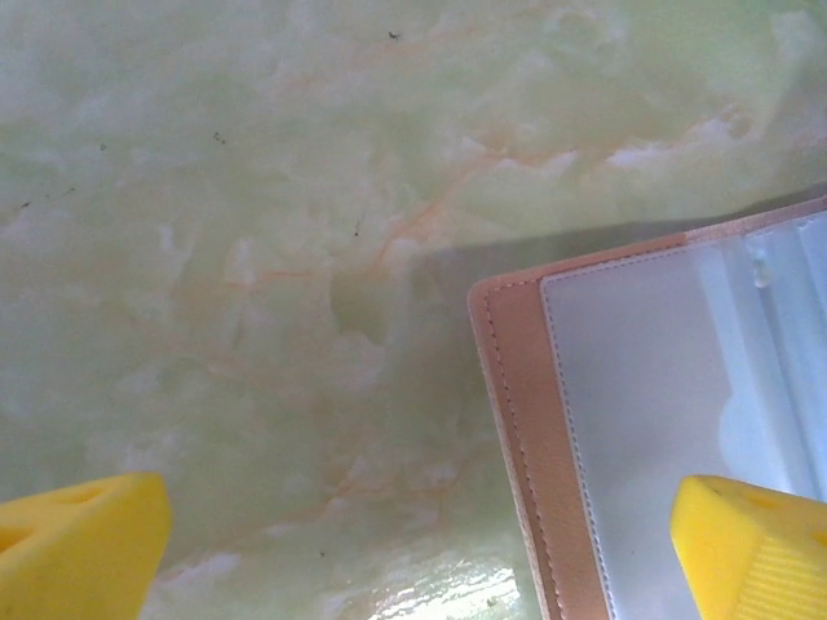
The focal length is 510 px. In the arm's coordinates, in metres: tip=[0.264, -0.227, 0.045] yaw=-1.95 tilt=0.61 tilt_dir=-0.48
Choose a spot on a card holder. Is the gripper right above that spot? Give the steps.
Card holder: pixel (655, 362)
Where the gripper would land: (410, 441)
Gap right in the picture ≈ 0.062 m
Gap up in the picture ≈ 0.020 m
Picture right, in the arm's axes = (cos(yaw), sin(yaw)) = (cos(-1.95), sin(-1.95)) = (-0.370, -0.929)
Picture up, in the arm's axes = (-sin(yaw), cos(yaw)) = (0.929, -0.370)
Move = gap right × picture right + gap up × picture up = 0.062 × (-0.370, -0.929) + 0.020 × (0.929, -0.370) = (-0.004, -0.065) m
New position = tip + move = (0.264, -0.227) + (-0.004, -0.065) = (0.260, -0.292) m
Length of the move = √((-0.004)² + (-0.065)²) = 0.065 m
Lined up (within 0.02 m)? 0.065 ≥ 0.02, so no
